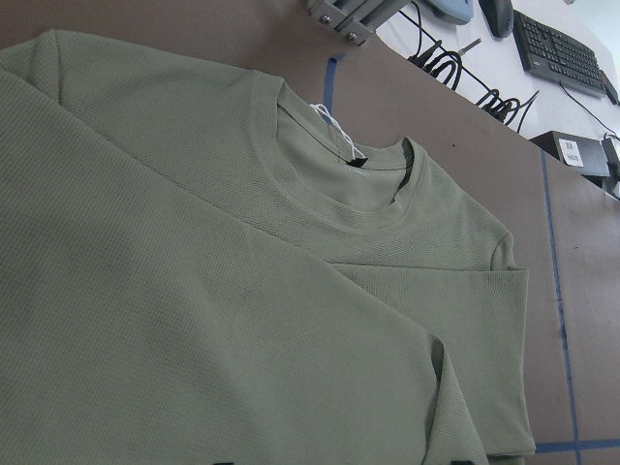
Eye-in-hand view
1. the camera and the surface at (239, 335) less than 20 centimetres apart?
No.
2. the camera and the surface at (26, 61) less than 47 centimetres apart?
Yes.
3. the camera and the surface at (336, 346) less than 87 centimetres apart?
Yes.
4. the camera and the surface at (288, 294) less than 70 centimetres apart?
Yes.
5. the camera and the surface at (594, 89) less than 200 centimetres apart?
Yes.
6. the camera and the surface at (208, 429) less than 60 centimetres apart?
Yes.
